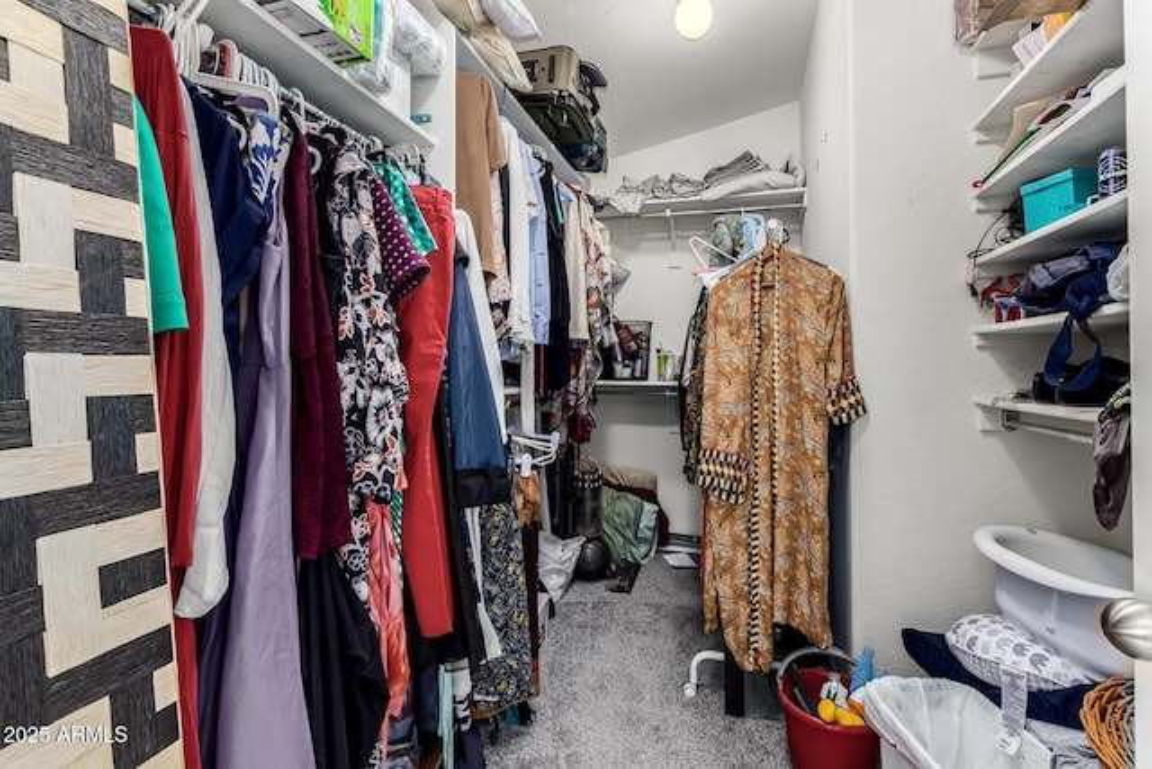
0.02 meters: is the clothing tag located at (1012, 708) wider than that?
yep
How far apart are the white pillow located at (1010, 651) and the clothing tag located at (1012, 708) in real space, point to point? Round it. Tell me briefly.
Close to 0.2 meters.
